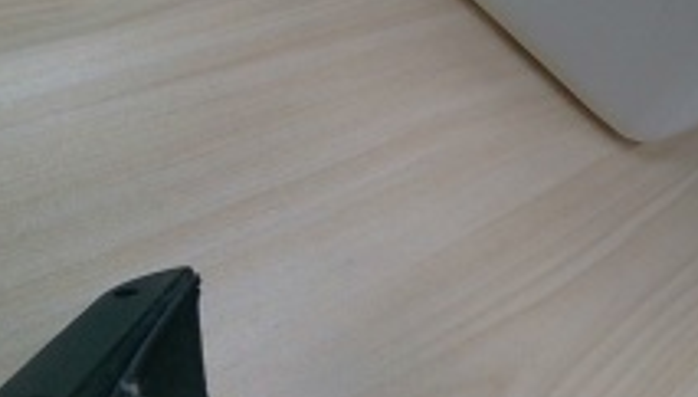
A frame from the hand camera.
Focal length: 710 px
Is the surface at (50, 188) less than 10 centimeters out from the lens? Yes or no?
no
Give me the range from the camera to the surface at (466, 146).
25.9 centimeters
Estimate how far from the lens the surface at (319, 336) is.
19.4 centimeters
